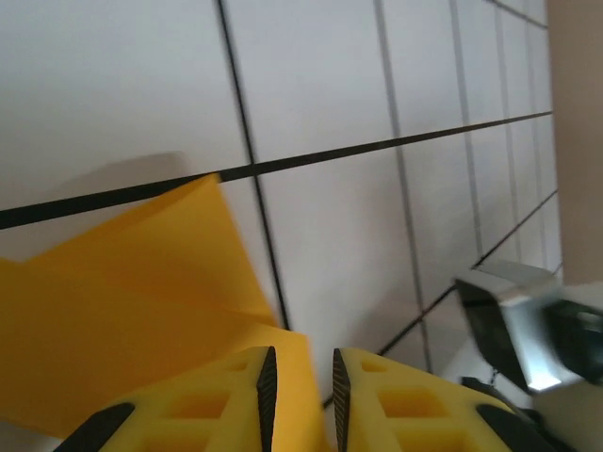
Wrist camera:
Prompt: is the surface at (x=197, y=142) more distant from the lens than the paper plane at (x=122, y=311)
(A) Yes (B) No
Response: A

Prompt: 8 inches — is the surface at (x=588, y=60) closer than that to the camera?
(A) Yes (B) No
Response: B

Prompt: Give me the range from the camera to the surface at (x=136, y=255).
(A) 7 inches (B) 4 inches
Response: B

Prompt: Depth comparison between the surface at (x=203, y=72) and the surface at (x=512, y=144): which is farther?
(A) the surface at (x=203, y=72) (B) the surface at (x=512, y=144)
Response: B

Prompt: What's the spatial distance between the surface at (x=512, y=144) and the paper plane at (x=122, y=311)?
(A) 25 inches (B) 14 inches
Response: B

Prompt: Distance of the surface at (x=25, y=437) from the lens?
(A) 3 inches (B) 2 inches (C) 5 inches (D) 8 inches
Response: A

